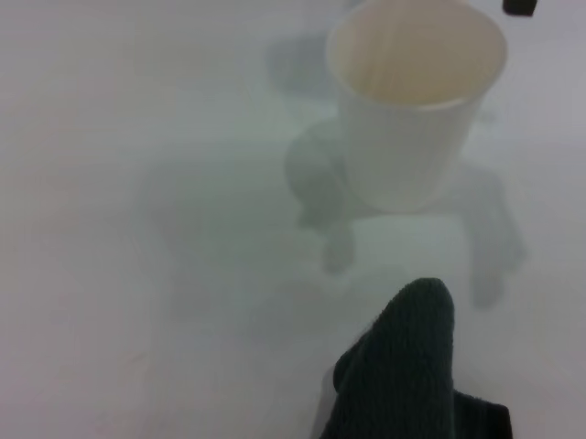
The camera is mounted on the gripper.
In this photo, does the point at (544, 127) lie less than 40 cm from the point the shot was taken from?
yes
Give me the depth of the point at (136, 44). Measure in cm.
approx. 35.7 cm
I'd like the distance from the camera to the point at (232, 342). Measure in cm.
approx. 24.3 cm
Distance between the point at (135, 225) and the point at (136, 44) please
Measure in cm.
approx. 13.9 cm
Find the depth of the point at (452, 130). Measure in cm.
approx. 22.4 cm
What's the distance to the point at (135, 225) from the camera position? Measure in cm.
approx. 28.0 cm
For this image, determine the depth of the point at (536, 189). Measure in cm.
approx. 28.0 cm
